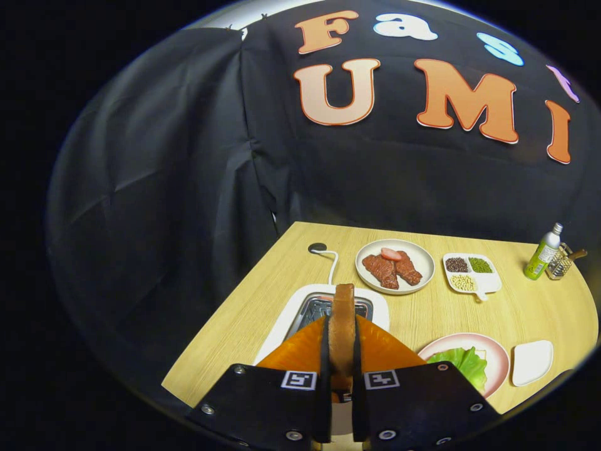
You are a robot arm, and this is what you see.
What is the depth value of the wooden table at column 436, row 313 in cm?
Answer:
30.4 cm
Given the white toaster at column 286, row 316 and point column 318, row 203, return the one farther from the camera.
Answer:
point column 318, row 203
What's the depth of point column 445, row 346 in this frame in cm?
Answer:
22.9 cm
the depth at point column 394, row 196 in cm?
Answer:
67.0 cm
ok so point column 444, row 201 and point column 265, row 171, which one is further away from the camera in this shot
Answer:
point column 265, row 171
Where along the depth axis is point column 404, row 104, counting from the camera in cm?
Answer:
47.1 cm
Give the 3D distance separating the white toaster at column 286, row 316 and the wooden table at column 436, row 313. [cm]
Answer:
30.8 cm
